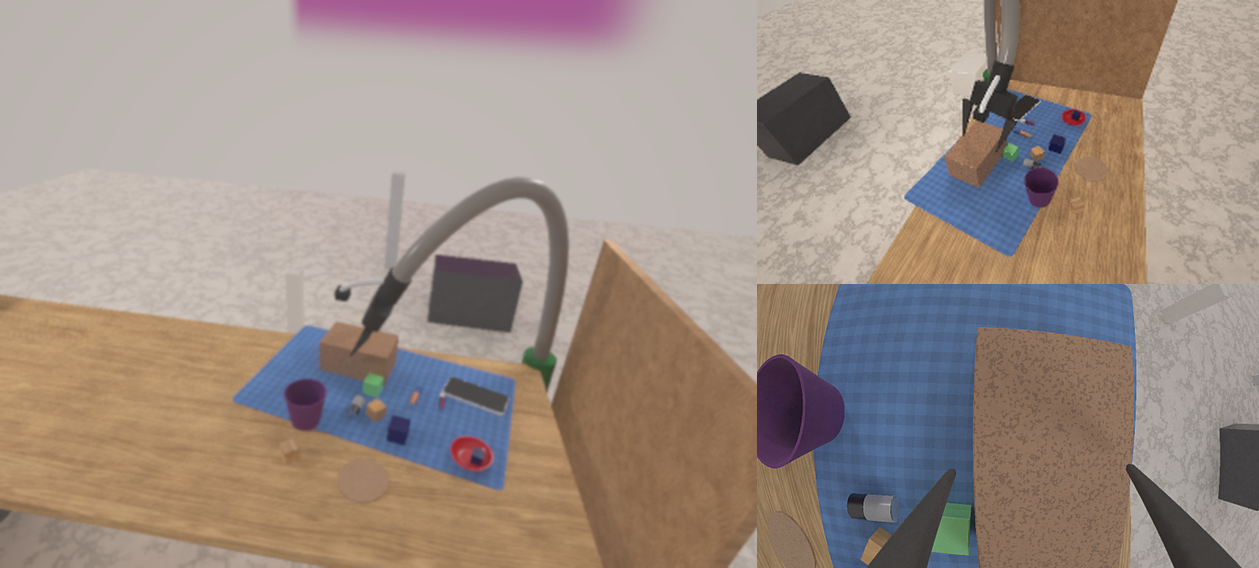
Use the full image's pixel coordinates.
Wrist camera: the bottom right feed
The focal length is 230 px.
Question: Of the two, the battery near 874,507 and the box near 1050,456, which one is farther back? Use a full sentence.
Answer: Comparing the battery near 874,507 with the box near 1050,456, the object at greater depth is the battery.

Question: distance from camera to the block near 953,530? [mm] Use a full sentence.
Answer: From the lens, the block near 953,530 is about 184 millimeters away.

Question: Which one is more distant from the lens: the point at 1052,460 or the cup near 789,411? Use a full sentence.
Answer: Between the cup near 789,411 and the point at 1052,460, the one that lies farther from the camera is the cup near 789,411.

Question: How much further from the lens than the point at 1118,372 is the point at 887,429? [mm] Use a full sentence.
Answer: The range offset of the point at 887,429 beyond the point at 1118,372 is 66 millimeters.

